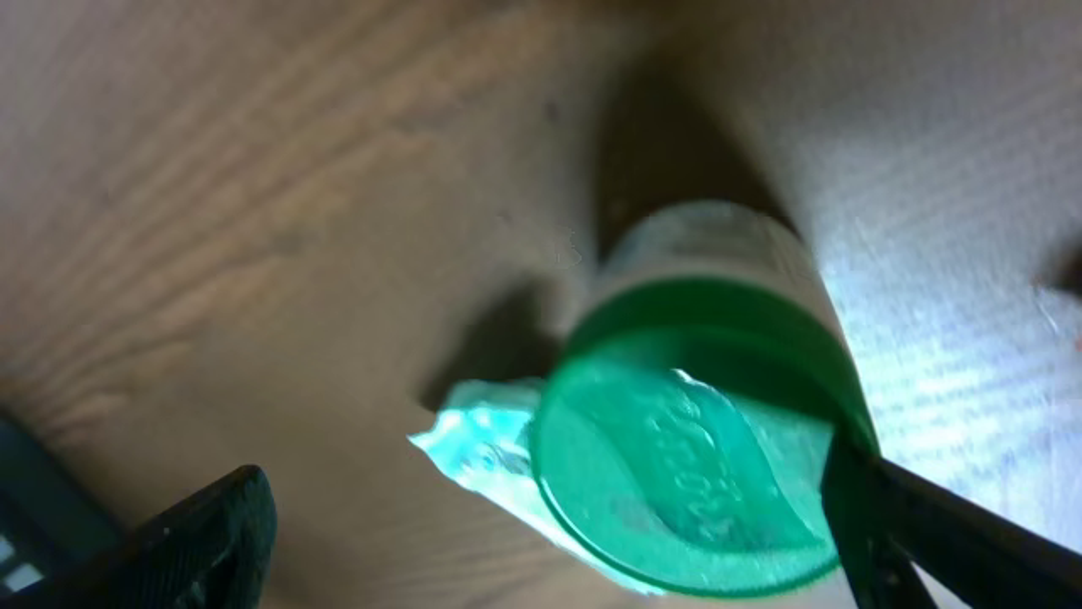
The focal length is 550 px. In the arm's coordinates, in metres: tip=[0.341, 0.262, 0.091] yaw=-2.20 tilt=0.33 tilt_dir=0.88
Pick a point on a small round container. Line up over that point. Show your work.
Small round container: at (700, 400)
Where the gripper would land: (556, 458)
Gap right in the image ≈ 0.024 m
Gap up in the image ≈ 0.016 m
Image right, in the arm's axes = (cos(yaw), sin(yaw)) = (cos(-2.20), sin(-2.20)) = (-0.589, -0.808)
Image up, in the arm's axes = (-sin(yaw), cos(yaw)) = (0.808, -0.589)
Move = gap right × image right + gap up × image up = 0.024 × (-0.589, -0.808) + 0.016 × (0.808, -0.589) = (-0.001, -0.029) m
New position = tip + move = (0.341, 0.262) + (-0.001, -0.029) = (0.340, 0.233) m
Length of the move = √((-0.001)² + (-0.029)²) = 0.029 m
Lined up to begin with (within 0.02 m)? 0.029 ≥ 0.02, so no
